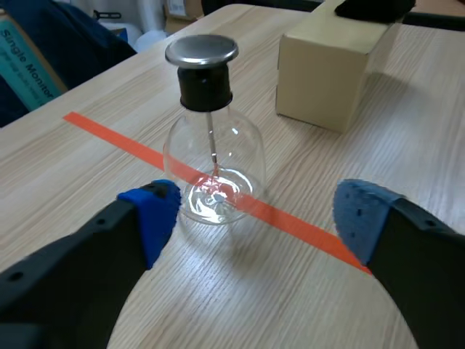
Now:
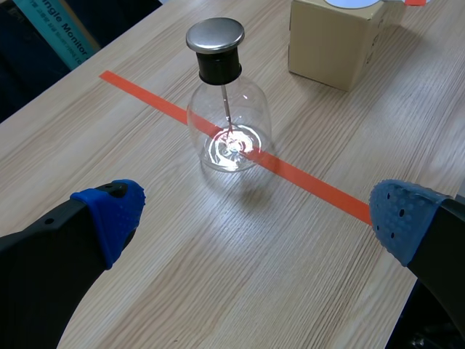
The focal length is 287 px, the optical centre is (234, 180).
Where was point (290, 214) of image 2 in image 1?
[296, 277]
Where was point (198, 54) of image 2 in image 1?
[181, 71]
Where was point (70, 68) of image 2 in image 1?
[29, 110]
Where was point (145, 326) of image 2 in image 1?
out of view
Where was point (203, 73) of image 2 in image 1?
[186, 97]
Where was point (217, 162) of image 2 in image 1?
[199, 212]
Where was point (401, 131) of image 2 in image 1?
[409, 175]
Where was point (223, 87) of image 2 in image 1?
[209, 116]
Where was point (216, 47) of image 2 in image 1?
[203, 61]
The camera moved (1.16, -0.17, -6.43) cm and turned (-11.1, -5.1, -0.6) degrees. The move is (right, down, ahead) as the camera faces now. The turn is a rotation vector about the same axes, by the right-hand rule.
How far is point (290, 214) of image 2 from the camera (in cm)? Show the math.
Match in image 1: (296, 277)
Lens distortion: small
Without the rotation = (296, 277) rotated by (11.1, 5.1, 0.6) degrees = (319, 220)
Parallax in x = 319 - 290 = 29 px
Pixels from centre = 319 - 234 = 85 px
Depth = (focal length × move right - pixels from centre × move ahead) / parallax = (287 × 1.16 - 85 × (-6.43)) / 29 = (332.92 - (-546.55)) / 29 = 879.47 / 29 = 30.3 cm
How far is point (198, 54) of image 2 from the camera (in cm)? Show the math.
Match in image 1: (181, 71)
Lens distortion: small
Without the rotation = (181, 71) rotated by (11.1, 5.1, 0.6) degrees = (205, 3)
Parallax in y = 3 - 54 = -51 px
Pixels from centre = 3 - 180 = -177 px
Depth = (focal length × move down - pixels from centre × move ahead) / parallax = (287 × (-0.17) - (-177) × (-6.43)) / (-51) = (-48.79 - 1138.11) / (-51) = -1186.9 / (-51) = 23.3 cm
